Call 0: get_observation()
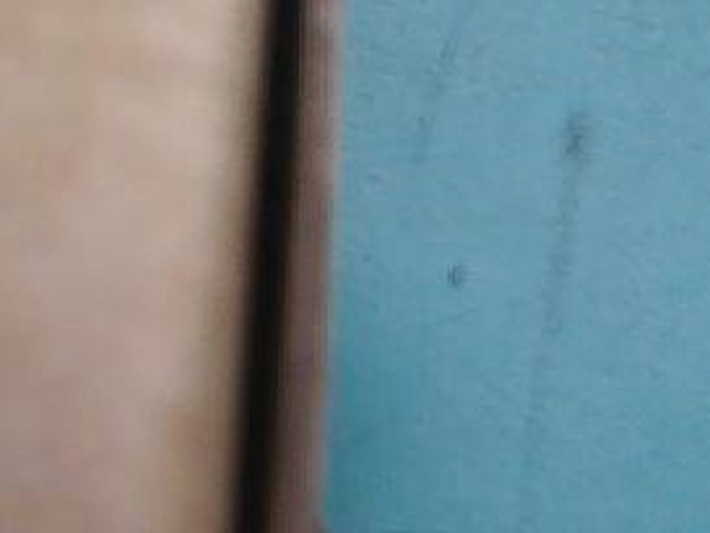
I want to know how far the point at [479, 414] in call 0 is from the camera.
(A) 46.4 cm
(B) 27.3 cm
(B)
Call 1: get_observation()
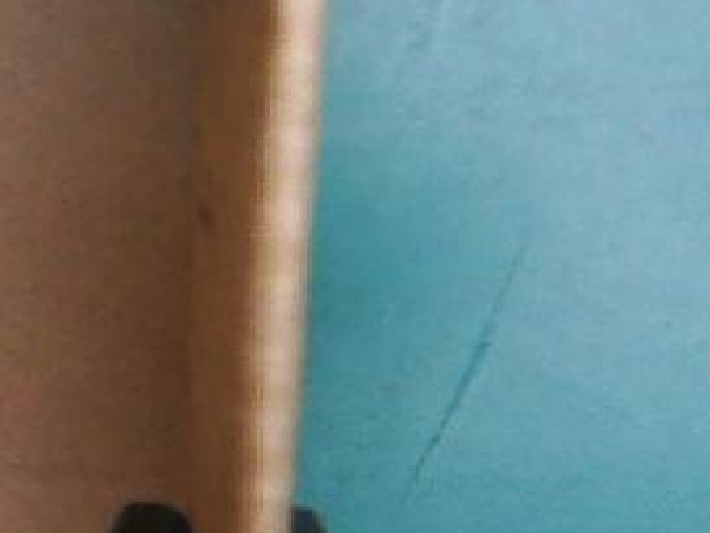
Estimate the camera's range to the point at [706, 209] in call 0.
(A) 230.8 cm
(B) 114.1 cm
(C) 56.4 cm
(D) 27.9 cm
(D)
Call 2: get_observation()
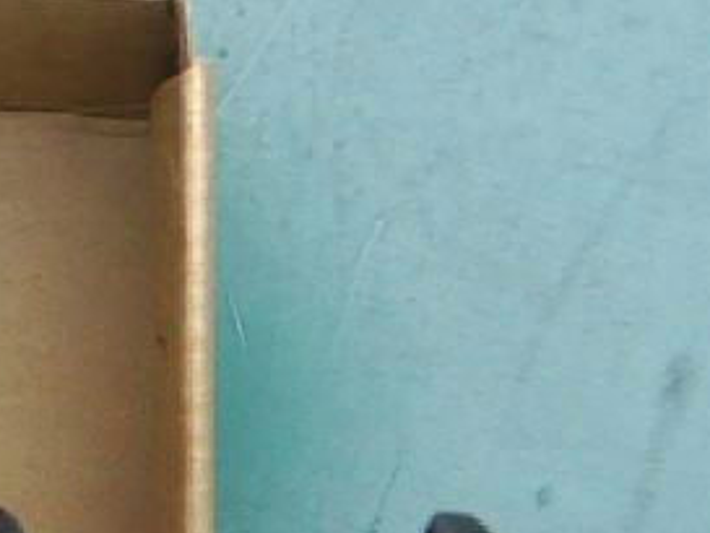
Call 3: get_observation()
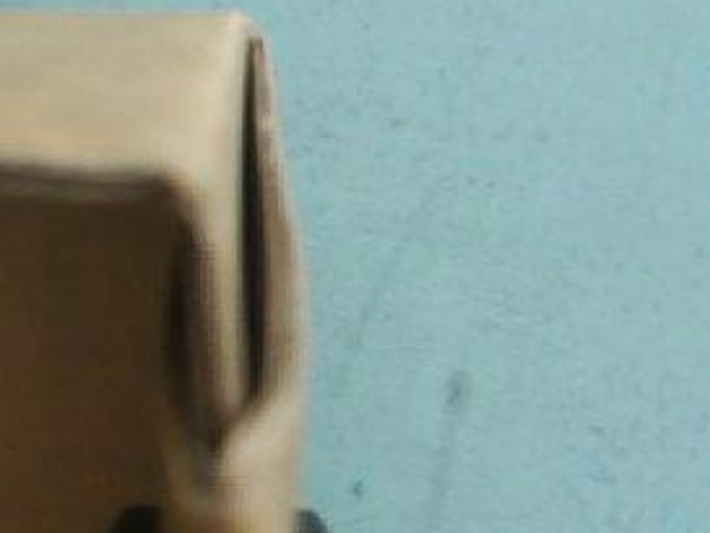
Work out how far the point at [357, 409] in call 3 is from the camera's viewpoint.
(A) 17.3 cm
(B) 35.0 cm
(B)
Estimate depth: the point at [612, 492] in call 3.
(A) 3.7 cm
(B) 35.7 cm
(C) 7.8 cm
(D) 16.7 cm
(B)
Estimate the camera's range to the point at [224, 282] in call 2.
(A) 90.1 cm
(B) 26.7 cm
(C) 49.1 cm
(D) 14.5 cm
(B)
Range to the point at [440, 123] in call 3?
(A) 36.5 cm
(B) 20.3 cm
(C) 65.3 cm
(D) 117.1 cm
(A)
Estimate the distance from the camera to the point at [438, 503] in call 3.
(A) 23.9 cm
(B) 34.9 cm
(B)
